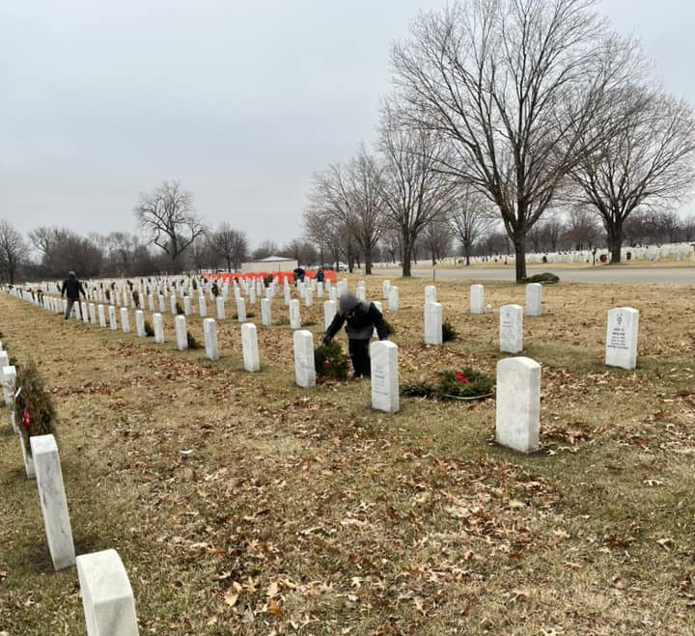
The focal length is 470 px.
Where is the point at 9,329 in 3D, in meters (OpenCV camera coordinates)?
(-13.33, 0.46, 18.48)

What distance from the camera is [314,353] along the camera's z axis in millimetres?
8094

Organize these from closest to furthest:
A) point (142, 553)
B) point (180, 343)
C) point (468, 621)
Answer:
point (468, 621) < point (142, 553) < point (180, 343)

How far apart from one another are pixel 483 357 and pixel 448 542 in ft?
19.4

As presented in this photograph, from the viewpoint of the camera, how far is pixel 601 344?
915 centimetres

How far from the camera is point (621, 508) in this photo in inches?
144

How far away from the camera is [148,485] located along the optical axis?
4.66 m

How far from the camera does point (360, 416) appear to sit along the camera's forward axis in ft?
20.5

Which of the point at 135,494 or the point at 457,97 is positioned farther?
the point at 457,97

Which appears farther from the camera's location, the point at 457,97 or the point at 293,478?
the point at 457,97

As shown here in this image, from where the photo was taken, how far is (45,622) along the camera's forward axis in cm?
286

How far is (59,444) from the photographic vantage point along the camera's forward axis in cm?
580

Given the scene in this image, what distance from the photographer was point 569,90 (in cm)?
2161

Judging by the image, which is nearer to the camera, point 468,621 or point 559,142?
point 468,621

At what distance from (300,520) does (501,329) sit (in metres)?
6.52

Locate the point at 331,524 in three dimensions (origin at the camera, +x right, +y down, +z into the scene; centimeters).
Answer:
(-13, 166, 378)

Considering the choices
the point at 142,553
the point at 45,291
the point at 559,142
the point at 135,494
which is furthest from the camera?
the point at 45,291

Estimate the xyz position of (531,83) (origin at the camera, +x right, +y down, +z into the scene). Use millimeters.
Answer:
(8554, -10911, 21828)

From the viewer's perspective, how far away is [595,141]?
831 inches

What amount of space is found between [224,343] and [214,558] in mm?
9493

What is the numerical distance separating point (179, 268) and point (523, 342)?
72.3 m

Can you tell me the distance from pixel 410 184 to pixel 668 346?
28.5m

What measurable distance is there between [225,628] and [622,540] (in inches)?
106
